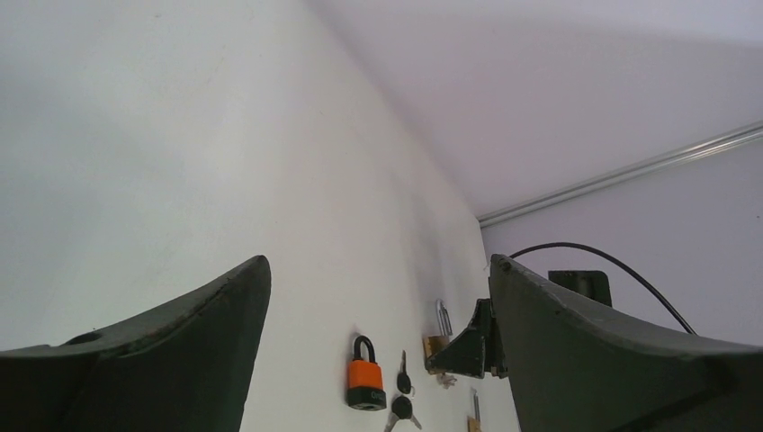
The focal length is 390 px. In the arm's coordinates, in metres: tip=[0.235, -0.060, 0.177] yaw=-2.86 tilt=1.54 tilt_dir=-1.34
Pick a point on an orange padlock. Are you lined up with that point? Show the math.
Orange padlock: at (364, 384)
Going straight down, the gripper lands at: (131, 345)
Gap right in the picture ≈ 0.212 m
Gap up in the picture ≈ 0.017 m (measured in the arm's xy plane; from this camera angle, the point appears below the landing spot)
Picture right, in the arm's axes = (cos(yaw), sin(yaw)) = (cos(-2.86), sin(-2.86)) = (-0.961, -0.278)
Picture up, in the arm's axes = (-sin(yaw), cos(yaw)) = (0.278, -0.961)
Move = gap right × picture right + gap up × picture up = 0.212 × (-0.961, -0.278) + 0.017 × (0.278, -0.961) = (-0.199, -0.075) m
Goal = tip + move = (0.235, -0.060) + (-0.199, -0.075) = (0.036, -0.135) m
Length of the move = √((-0.199)² + (-0.075)²) = 0.213 m
Lined up (within 0.02 m)? 0.213 ≥ 0.02, so no
